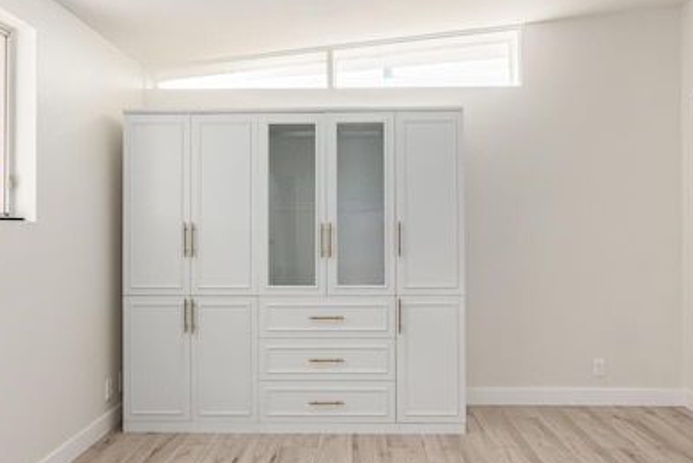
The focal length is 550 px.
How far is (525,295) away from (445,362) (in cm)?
96

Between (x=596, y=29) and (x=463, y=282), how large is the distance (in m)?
2.18

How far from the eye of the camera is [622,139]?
4.03 metres

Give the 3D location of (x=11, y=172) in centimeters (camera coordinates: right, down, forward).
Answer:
(-166, -29, 273)

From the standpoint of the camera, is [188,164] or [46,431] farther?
[188,164]

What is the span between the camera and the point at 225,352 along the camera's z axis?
11.6 ft

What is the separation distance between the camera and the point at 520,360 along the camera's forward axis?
4063 mm

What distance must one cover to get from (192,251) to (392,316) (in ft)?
4.43

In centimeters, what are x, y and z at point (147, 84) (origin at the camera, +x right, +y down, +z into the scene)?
(-154, -114, 426)

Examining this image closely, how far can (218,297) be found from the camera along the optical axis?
11.6ft

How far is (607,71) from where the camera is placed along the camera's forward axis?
4.04 m

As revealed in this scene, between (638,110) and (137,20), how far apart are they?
11.4 feet

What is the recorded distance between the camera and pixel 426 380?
3508 mm

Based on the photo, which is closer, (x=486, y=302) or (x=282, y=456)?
(x=282, y=456)

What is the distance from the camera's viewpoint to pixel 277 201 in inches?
140

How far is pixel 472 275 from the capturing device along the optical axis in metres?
4.07

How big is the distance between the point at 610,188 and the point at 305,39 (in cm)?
247

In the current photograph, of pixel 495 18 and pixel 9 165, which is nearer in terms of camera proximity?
pixel 9 165

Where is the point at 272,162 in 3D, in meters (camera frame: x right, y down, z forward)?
(-0.48, -0.45, 3.57)

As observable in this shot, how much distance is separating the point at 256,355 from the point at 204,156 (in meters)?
1.32

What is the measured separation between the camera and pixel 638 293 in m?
4.02
